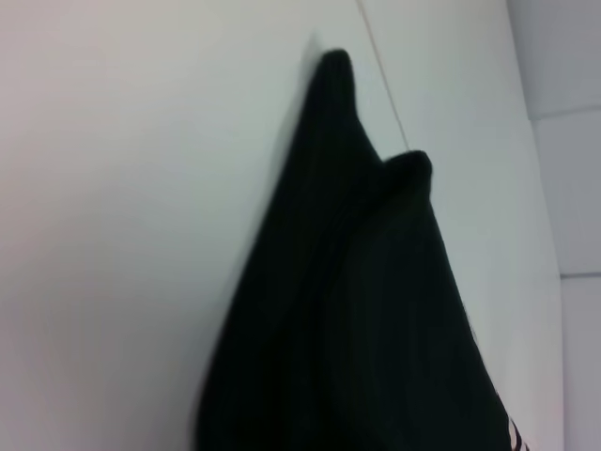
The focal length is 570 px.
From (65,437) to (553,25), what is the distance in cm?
88.4

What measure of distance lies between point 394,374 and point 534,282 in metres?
0.61

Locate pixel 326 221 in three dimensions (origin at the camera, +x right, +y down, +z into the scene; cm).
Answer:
(1.3, -0.3, 22.9)

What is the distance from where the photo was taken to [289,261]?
201mm

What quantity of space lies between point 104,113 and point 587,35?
863 mm

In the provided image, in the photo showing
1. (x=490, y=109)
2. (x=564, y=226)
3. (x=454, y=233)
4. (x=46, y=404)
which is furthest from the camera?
(x=564, y=226)

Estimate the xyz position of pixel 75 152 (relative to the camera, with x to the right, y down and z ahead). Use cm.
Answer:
(-4.9, -1.7, 13.0)

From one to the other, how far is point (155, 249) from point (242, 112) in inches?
2.55

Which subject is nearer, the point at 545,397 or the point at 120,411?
the point at 120,411

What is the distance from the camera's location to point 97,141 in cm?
13.5

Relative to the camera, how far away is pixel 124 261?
5.48 inches

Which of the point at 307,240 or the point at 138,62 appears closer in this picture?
the point at 138,62

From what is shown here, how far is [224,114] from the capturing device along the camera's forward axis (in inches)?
7.21

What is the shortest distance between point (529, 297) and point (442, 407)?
0.47m

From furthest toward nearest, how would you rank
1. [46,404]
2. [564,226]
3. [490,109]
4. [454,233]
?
[564,226] → [490,109] → [454,233] → [46,404]

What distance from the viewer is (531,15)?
0.82m

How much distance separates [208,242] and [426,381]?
0.618 ft

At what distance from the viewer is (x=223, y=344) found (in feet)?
0.55

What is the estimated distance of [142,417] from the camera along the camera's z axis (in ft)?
0.46

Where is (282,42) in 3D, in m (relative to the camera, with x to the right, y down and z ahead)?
(-0.005, -0.072, 0.222)

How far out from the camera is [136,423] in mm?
138

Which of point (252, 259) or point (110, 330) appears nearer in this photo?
point (110, 330)

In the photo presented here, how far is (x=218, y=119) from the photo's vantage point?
0.18 metres
